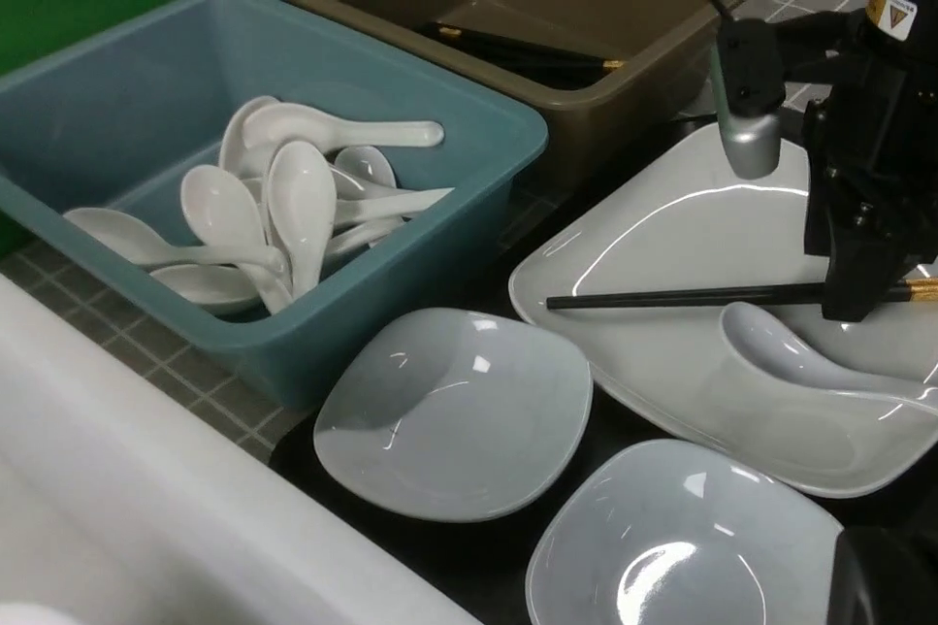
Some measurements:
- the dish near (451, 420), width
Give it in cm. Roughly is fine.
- 13 centimetres.
